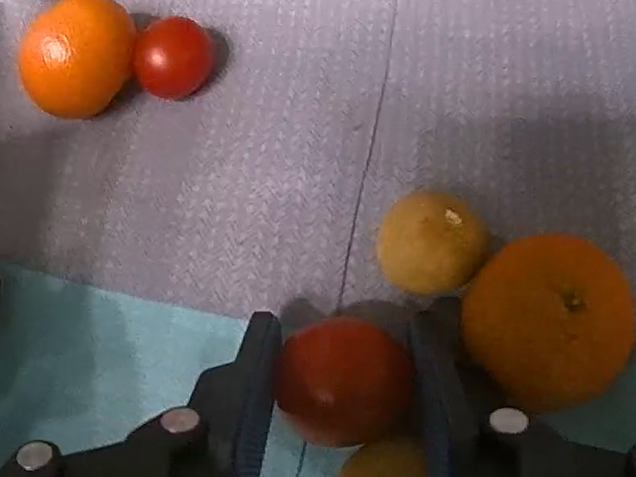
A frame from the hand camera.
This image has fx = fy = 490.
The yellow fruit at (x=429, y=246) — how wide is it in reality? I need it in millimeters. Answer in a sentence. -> The yellow fruit at (x=429, y=246) measures 27 mm across.
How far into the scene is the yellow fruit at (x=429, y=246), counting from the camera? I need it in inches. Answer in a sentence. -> The z-distance from the camera to the yellow fruit at (x=429, y=246) is 4.5 in.
